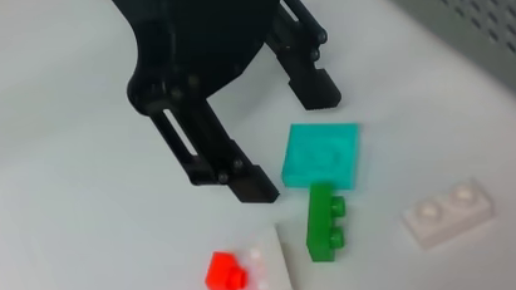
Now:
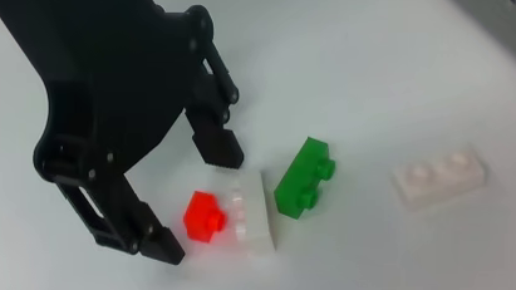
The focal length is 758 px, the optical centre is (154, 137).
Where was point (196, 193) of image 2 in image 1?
[215, 254]
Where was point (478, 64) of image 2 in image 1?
[471, 98]
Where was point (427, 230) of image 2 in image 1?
[443, 267]
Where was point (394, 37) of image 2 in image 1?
[387, 79]
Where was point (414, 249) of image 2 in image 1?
[433, 287]
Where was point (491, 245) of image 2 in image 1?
[506, 275]
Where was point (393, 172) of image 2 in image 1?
[403, 213]
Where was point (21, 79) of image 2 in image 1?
[34, 157]
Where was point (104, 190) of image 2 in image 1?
moved
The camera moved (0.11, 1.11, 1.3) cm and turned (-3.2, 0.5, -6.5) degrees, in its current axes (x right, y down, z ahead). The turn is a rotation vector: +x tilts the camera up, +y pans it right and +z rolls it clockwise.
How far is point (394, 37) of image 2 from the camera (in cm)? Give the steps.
Same point in image 1: (387, 79)
Lens distortion: small
Without the rotation = (387, 79) rotated by (3.2, -0.5, 6.5) degrees = (388, 63)
Disparity in y = 63 - 37 = 26 px
Pixels from centre = 63 - 137 = -74 px
Depth = (focal length * move down - pixels from centre * move ahead) / disparity = (758 * 1.11 - (-74) * 1.3) / 26 = (841.38 - (-96.2)) / 26 = 937.58 / 26 = 36.1 cm
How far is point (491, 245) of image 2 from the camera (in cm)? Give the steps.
Same point in image 1: (506, 275)
Lens distortion: small
Without the rotation = (506, 275) rotated by (3.2, -0.5, 6.5) degrees = (479, 269)
Disparity in y = 269 - 245 = 24 px
Pixels from centre = 269 - 137 = 132 px
Depth = (focal length * move down - pixels from centre * move ahead) / disparity = (758 * 1.11 - 132 * 1.3) / 24 = (841.38 - 171.6) / 24 = 669.78 / 24 = 27.9 cm
